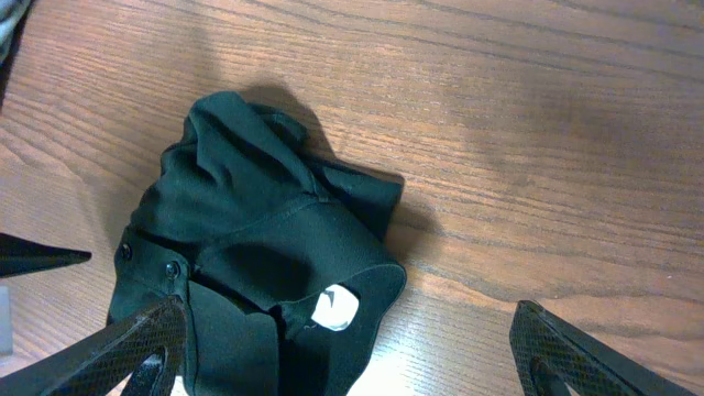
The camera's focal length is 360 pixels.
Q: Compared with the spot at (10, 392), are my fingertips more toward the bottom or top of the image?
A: Top.
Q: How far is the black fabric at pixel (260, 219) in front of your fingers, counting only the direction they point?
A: ~0.169 m.
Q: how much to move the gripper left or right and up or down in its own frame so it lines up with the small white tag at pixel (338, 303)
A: 0.008 m to the left / 0.105 m down.
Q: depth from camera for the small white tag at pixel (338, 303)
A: ~0.257 m.
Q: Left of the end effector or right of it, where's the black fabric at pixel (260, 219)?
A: Left.
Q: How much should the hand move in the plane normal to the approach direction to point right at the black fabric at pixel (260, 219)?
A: 0.069 m to the left / 0.058 m down.
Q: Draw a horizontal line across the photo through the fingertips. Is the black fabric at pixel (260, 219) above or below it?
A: Above.
